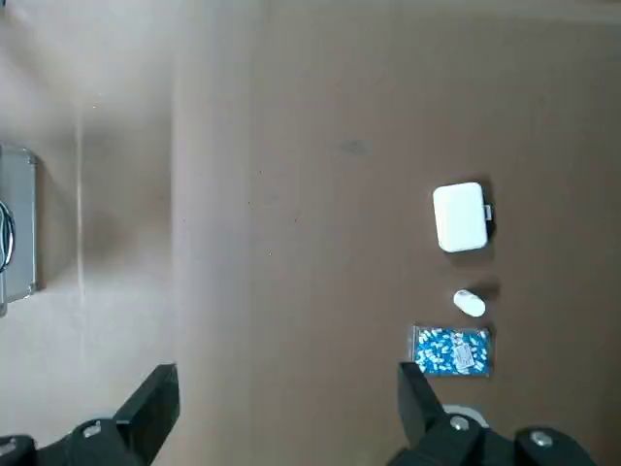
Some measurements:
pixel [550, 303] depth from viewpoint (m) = 0.650
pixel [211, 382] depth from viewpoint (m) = 0.668
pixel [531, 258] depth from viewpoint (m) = 0.643
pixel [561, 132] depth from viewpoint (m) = 0.624
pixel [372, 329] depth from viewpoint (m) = 0.657
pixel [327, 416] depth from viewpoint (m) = 0.671
